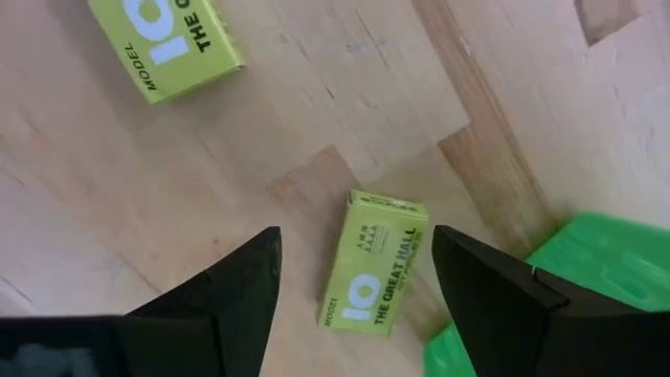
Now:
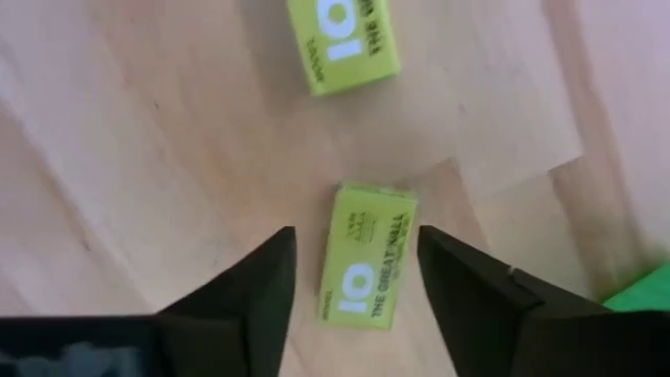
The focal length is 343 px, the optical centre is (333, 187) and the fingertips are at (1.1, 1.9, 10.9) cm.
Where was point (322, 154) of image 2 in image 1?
[191, 161]
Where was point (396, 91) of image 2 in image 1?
[254, 83]
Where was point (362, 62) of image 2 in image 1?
[194, 61]
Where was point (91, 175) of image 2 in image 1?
out of view
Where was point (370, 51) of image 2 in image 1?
[199, 48]
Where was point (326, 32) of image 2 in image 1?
[142, 34]
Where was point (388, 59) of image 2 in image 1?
[224, 52]
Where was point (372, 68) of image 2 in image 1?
[207, 66]
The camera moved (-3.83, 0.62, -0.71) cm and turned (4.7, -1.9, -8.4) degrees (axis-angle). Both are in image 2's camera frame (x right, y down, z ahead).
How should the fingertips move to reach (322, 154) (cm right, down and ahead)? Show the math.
Same point in image 1: (191, 161)
Lens distortion: small
Without the rotation = (191, 161) rotated by (-4.7, 1.9, 8.4) degrees = (208, 170)
Shift in x = 208 - 322 = -114 px
Pixels from centre = 208 - 333 = -125 px
Depth = (focal length * move right - pixels from centre * move ahead) / shift = (343 * (-3.83) - (-125) * (-0.71)) / (-114) = (-1313.69 - 88.75) / (-114) = -1402.44 / (-114) = 12.3 cm
Right of the camera = (x - centre x) * depth / focal length = (322 - 333) * 12.3 / 343 = -0.4 cm
Down from the camera = (y - centre y) * depth / focal length = (154 - 187) * 12.3 / 343 = -1.2 cm
From the fingertips = (right, down, depth) - fingertips = (-0.4, -1.2, 12.3) - (1.1, 1.9, 10.9) = (-1.5, -3.1, 1.4) cm
If I closed now, would that point be between the fingertips? no
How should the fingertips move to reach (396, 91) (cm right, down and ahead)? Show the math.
Same point in image 1: (254, 83)
Lens distortion: small
Without the rotation = (254, 83) rotated by (-4.7, 1.9, 8.4) degrees = (281, 104)
Shift in x = 281 - 396 = -115 px
Pixels from centre = 281 - 333 = -52 px
Depth = (focal length * move right - pixels from centre * move ahead) / shift = (343 * (-3.83) - (-52) * (-0.71)) / (-115) = (-1313.69 - 36.92) / (-115) = -1350.61 / (-115) = 11.7 cm
Right of the camera = (x - centre x) * depth / focal length = (396 - 333) * 11.7 / 343 = 2.1 cm
Down from the camera = (y - centre y) * depth / focal length = (91 - 187) * 11.7 / 343 = -3.3 cm
From the fingertips = (right, down, depth) - fingertips = (2.1, -3.3, 11.7) - (1.1, 1.9, 10.9) = (1.0, -5.2, 0.8) cm
If I closed now, would that point be between the fingertips? no
